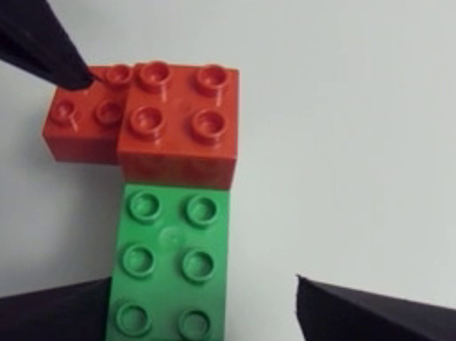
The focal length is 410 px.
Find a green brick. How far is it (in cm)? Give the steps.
Pixel: (168, 274)
Opposite edges: (114, 265), (225, 273)
Span in pixels = sqrt((225 - 114)^2 + (273 - 265)^2) = 111 px
Physical span: about 3.6 cm
Depth = focal length * physical span / span in pixels = 410 * 3.6 / 111 = 13.3 cm
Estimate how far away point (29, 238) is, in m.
0.169
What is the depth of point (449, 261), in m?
0.173
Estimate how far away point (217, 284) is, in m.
0.127
